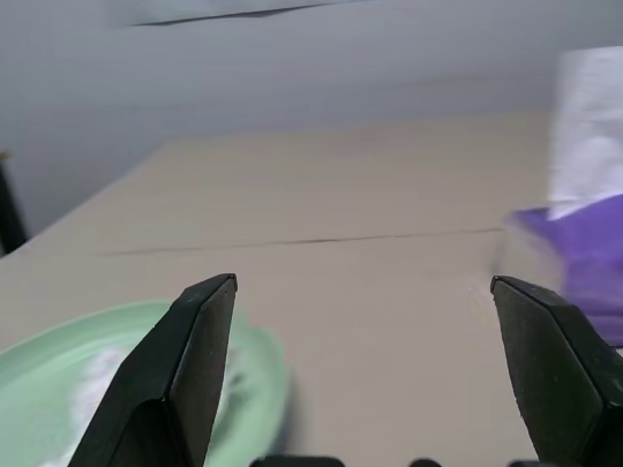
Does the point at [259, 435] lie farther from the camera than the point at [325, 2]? No.
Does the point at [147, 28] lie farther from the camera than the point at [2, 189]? Yes.
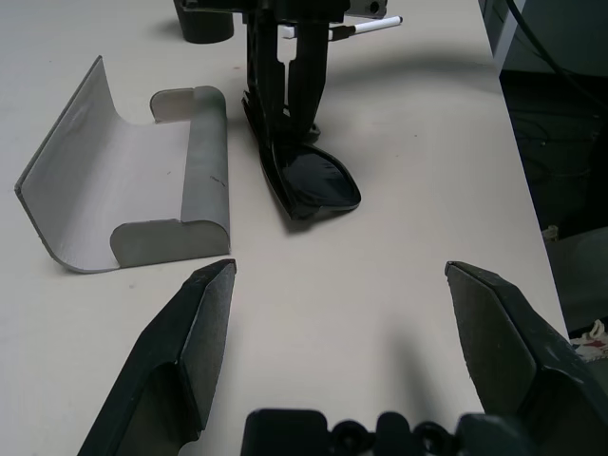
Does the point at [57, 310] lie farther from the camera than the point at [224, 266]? Yes.
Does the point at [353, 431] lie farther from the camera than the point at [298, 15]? No.
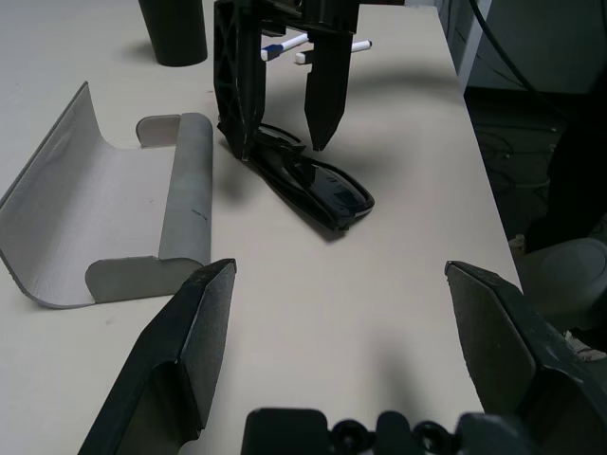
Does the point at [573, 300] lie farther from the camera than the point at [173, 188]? Yes.
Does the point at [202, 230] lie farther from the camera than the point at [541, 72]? No.
